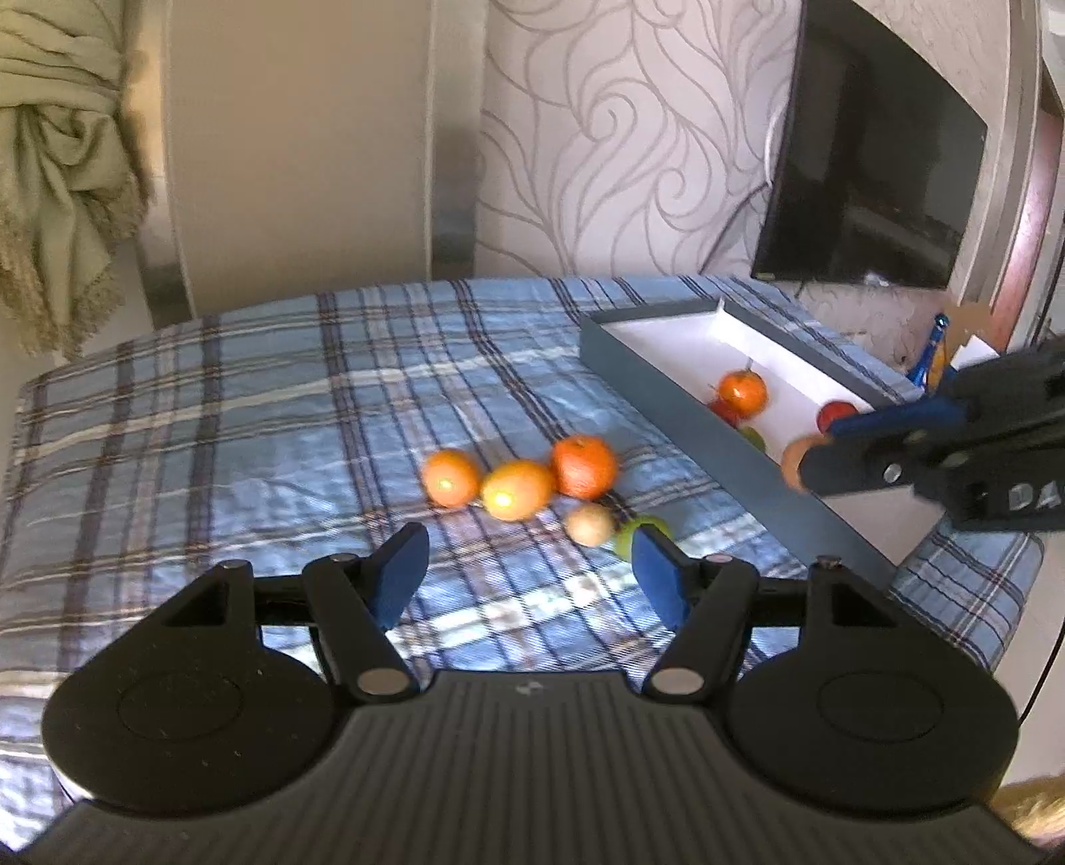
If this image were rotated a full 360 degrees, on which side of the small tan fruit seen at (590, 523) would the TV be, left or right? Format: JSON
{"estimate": "right"}
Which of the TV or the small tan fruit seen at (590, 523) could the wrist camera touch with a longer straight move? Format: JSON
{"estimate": "the TV"}
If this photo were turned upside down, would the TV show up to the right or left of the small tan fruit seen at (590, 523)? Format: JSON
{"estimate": "left"}
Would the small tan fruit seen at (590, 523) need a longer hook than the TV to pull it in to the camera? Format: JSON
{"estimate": "no"}
